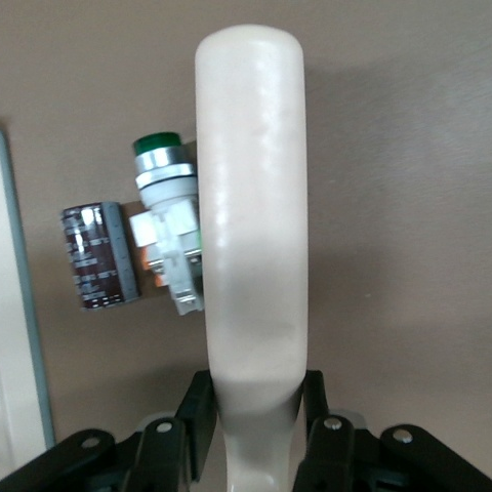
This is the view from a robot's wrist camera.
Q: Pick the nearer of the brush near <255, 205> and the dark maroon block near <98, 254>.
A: brush
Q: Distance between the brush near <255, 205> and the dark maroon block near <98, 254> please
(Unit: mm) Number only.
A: 107
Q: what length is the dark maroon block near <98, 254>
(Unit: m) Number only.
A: 0.050
